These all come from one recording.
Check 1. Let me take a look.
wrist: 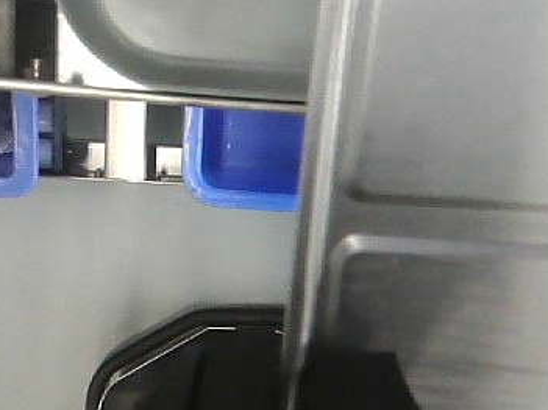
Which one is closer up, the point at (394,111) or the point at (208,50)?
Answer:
the point at (394,111)
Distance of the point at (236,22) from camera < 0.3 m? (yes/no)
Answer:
yes
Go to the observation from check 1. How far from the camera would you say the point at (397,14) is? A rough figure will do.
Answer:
0.12 m
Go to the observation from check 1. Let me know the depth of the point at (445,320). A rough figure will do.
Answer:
0.13 m
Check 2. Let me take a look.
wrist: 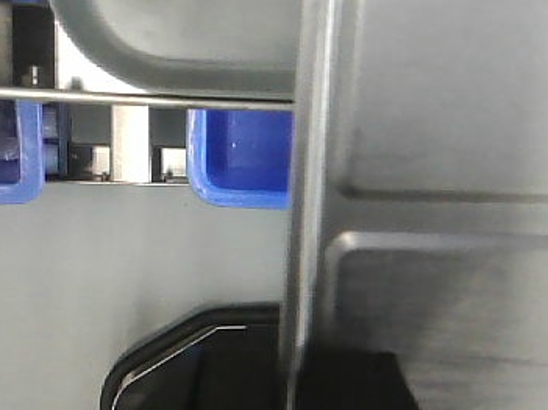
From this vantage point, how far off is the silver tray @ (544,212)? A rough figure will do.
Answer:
0.13 m
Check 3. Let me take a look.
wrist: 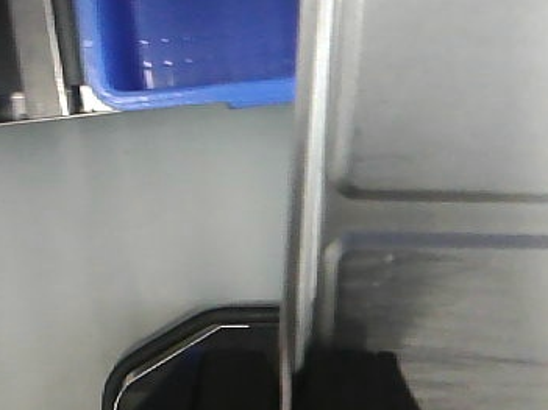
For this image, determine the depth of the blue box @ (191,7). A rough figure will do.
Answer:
0.78 m
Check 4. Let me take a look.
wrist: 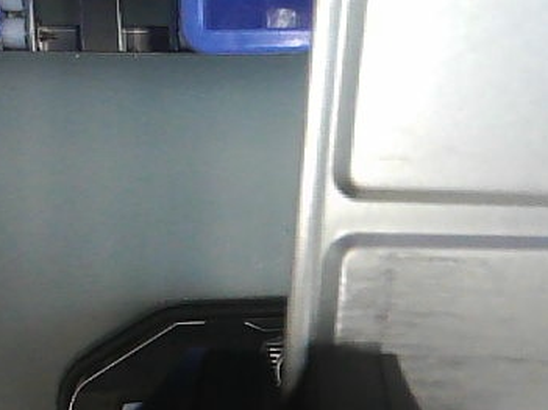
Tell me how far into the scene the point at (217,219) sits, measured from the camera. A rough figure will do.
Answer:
0.98 m
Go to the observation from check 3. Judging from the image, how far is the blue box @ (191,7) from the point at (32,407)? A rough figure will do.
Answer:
0.56 m
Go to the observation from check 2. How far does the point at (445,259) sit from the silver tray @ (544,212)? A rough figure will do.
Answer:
0.02 m
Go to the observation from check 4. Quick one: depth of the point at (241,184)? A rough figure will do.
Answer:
0.98 m
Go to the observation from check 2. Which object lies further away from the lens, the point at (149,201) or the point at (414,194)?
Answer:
the point at (149,201)
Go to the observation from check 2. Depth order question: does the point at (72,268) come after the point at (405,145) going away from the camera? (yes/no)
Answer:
yes
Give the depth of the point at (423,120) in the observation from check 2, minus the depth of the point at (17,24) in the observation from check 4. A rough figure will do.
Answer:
-0.66 m
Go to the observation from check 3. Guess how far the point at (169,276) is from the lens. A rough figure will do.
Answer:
1.01 m
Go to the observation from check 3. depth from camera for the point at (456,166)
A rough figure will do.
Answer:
0.13 m
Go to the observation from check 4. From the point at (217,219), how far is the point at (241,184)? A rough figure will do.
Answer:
0.05 m
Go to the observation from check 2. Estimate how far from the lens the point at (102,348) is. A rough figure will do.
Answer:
0.97 m
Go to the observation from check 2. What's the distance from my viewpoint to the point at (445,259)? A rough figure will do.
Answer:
0.13 m
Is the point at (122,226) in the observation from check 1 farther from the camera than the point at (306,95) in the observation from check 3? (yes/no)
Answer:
yes
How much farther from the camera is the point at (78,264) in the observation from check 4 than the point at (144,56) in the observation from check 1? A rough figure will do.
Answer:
0.71 m
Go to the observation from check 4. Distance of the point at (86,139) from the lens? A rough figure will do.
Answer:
0.97 m
